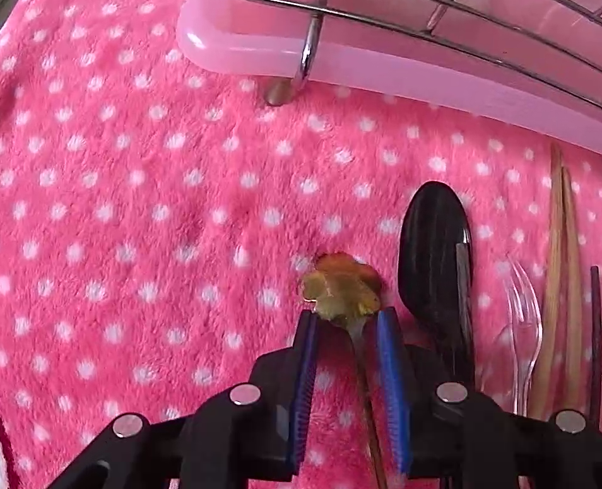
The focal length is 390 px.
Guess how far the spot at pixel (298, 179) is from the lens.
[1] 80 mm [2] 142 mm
[2]
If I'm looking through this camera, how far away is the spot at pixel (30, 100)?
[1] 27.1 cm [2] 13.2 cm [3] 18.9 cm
[2]
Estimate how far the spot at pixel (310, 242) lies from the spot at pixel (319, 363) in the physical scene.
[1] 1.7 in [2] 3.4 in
[1]
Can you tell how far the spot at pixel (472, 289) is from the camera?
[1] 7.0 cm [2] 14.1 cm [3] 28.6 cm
[2]
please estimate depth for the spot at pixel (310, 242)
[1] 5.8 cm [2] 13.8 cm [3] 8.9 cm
[2]
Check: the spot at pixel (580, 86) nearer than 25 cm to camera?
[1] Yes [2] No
[1]
